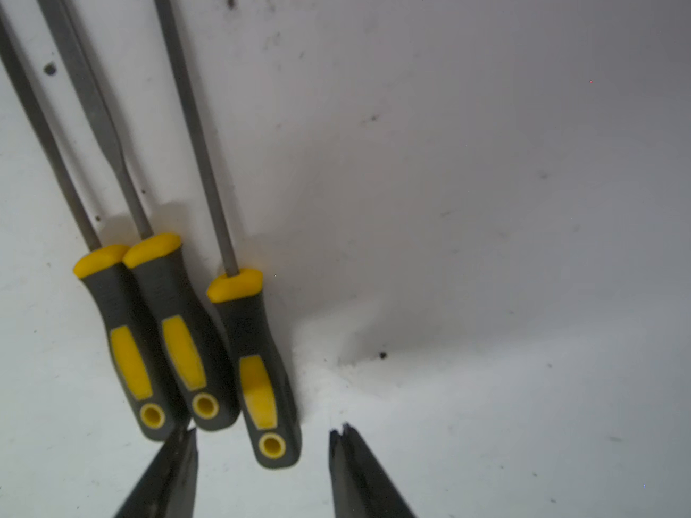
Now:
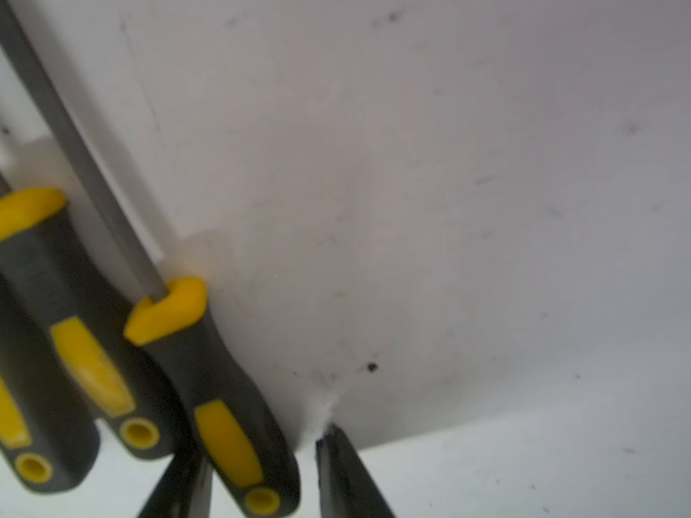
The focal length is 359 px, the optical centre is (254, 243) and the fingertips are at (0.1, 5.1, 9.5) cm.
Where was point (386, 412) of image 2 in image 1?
[396, 394]
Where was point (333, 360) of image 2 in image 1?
[352, 350]
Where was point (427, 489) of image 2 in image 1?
[438, 472]
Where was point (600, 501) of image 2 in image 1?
[599, 493]
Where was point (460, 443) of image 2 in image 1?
[460, 425]
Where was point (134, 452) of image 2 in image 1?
[200, 422]
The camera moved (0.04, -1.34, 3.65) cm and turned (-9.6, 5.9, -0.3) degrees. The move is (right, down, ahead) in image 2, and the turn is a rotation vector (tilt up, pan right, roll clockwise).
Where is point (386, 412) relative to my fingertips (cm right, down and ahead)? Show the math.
Match in image 1: (396, 394)
Lens distortion: small
With the camera's turn undone = (396, 394) rotated by (9.6, -5.9, 0.3) degrees = (348, 324)
Shift in y = 324 - 412 = -88 px
Pixels from centre = 324 - 243 = 81 px
Depth = (focal length · move down - pixels from centre · move ahead) / shift = (359 · (-1.34) - 81 · 3.65) / (-88) = (-481.06 - 295.65) / (-88) = -776.71 / (-88) = 8.8 cm
Right of the camera ≈ 3.2 cm
Down from the camera ≈ 3.9 cm
Offset = (right, down, depth) - fingertips = (3.2, 3.9, 8.8) - (0.1, 5.1, 9.5) = (3.1, -1.2, -0.7) cm
Is that point where the fingertips would close? maybe
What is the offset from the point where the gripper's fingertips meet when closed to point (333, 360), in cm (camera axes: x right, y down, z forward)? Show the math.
Match in image 1: (352, 350)
Lens distortion: small
With the camera's turn undone = (352, 350) rotated by (9.6, -5.9, 0.3) degrees = (310, 286)
Shift in y = 286 - 360 = -74 px
Pixels from centre = 286 - 243 = 43 px
Depth = (focal length · move down - pixels from centre · move ahead) / shift = (359 · (-1.34) - 43 · 3.65) / (-74) = (-481.06 - 156.95) / (-74) = -638.01 / (-74) = 8.6 cm
Right of the camera ≈ 1.9 cm
Down from the camera ≈ 2.6 cm
Offset = (right, down, depth) - fingertips = (1.9, 2.6, 8.6) - (0.1, 5.1, 9.5) = (1.8, -2.5, -0.9) cm
Is that point where the fingertips would close? no
